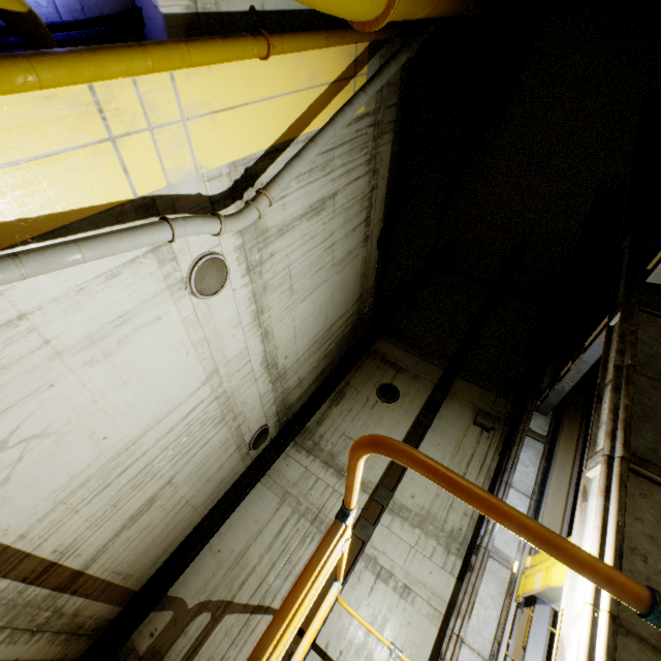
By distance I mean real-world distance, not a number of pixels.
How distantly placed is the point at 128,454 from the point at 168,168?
4.70 m

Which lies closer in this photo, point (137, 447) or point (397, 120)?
point (137, 447)

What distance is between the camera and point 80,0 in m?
3.29

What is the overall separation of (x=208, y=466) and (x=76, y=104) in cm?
727

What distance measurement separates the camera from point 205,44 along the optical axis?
363 centimetres

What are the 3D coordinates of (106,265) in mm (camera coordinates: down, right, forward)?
(-805, -2788, 4121)

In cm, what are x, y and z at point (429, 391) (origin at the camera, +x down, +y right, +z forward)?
(222, 356, 1195)

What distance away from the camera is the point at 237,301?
6375 mm

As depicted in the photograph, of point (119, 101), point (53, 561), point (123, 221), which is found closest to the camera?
point (119, 101)

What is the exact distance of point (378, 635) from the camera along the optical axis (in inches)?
202

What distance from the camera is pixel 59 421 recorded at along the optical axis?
445cm

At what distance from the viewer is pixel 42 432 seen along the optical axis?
14.2 feet

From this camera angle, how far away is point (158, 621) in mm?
7527

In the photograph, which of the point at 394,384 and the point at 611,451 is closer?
the point at 611,451

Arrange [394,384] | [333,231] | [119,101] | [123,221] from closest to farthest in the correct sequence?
1. [119,101]
2. [123,221]
3. [333,231]
4. [394,384]

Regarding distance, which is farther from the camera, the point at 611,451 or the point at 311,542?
the point at 311,542

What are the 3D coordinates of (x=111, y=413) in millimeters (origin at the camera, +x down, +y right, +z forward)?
(1276, -3370, 5074)

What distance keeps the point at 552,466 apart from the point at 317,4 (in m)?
9.07

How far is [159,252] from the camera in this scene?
4629 millimetres

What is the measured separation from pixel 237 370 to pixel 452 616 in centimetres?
620

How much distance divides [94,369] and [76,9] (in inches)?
158

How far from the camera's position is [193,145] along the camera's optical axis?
439 cm

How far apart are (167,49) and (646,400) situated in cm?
663
